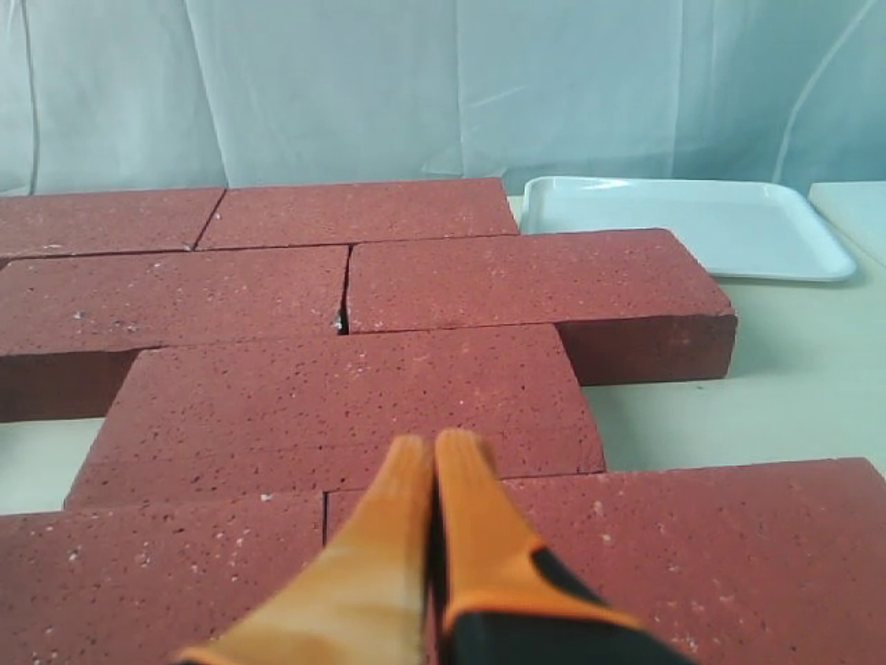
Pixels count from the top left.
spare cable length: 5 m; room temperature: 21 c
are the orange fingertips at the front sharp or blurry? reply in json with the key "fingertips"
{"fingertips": "blurry"}
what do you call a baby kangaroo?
a joey
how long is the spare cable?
the spare cable is 5 m long.
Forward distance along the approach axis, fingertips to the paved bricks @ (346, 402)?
about 8.0 inches
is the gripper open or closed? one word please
closed
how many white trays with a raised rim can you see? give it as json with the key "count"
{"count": 1}
